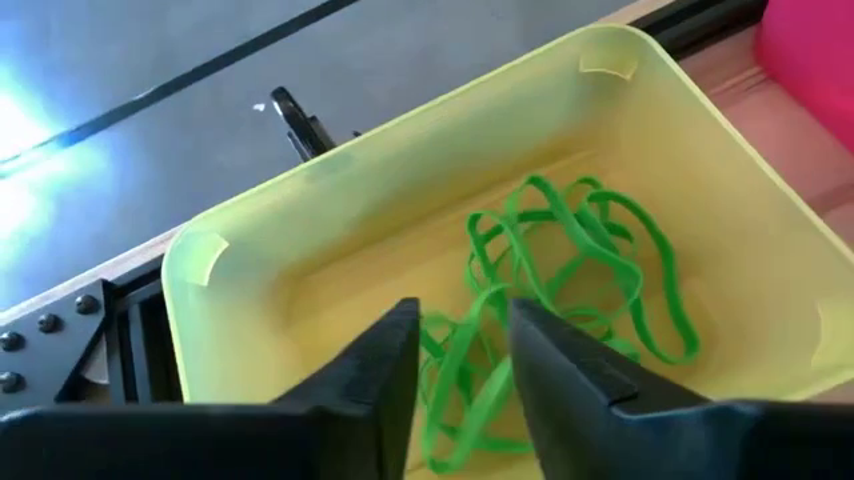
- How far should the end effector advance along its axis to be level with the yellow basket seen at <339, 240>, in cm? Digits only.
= 8.9
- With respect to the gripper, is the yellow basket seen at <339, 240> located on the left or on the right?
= left
